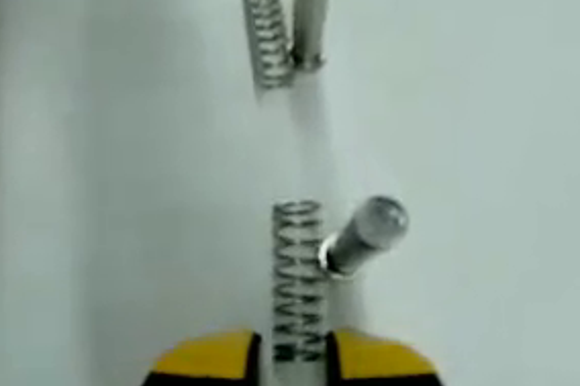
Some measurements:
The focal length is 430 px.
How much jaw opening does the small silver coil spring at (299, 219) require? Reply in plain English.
It's about 1.6 cm across.
